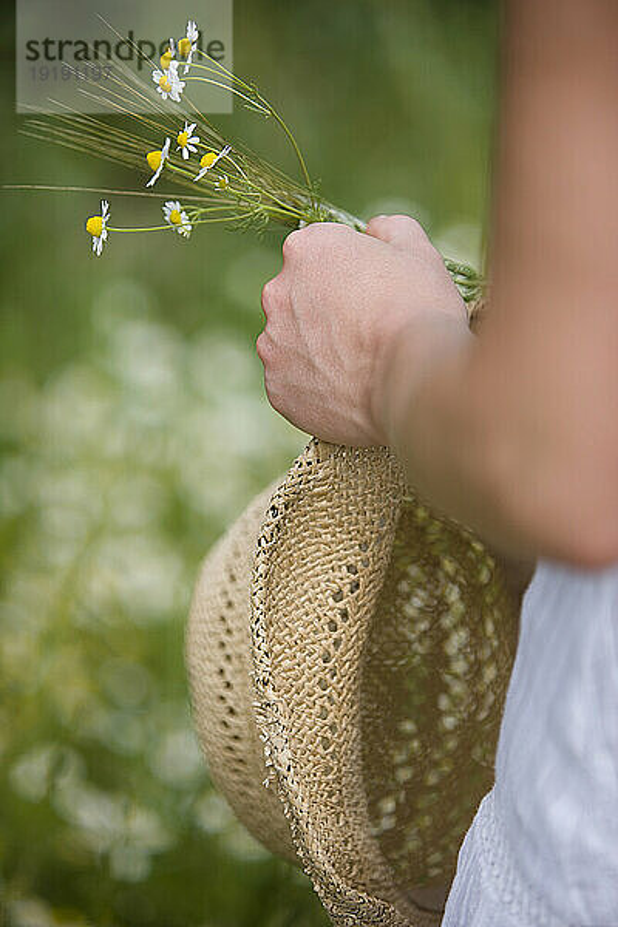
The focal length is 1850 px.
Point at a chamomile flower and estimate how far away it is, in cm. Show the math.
Position in the image: (99, 227)
Opposite edges: (96, 255), (104, 200)
Span in pixels = sqrt((104 - 96)**2 + (255 - 200)**2) = 56 px
Physical span ~ 2.2 cm
Depth = focal length * physical span / span in pixels = 1850 * 2.2 / 56 = 72.7 cm
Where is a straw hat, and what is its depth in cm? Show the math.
Position in the image: (354, 680)
Opposite edges: (326, 444), (377, 921)
Span in pixels = sqrt((377 - 326)**2 + (921 - 444)**2) = 480 px
Physical span ~ 20.9 cm
Depth = focal length * physical span / span in pixels = 1850 * 20.9 / 480 = 80.6 cm
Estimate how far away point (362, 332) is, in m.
0.627
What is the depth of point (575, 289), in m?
0.522
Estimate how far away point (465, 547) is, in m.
0.838
